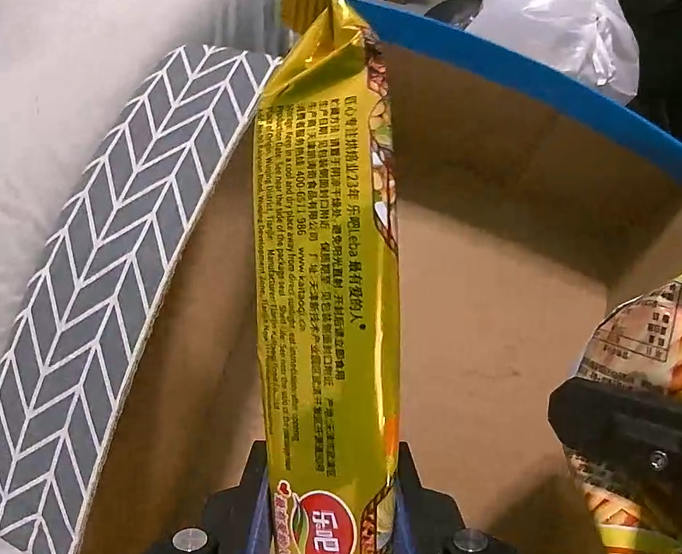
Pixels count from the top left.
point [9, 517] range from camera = 19 centimetres
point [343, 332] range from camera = 8 centimetres
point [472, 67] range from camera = 21 centimetres
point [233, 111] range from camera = 30 centimetres
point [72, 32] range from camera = 66 centimetres
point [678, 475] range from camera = 7 centimetres
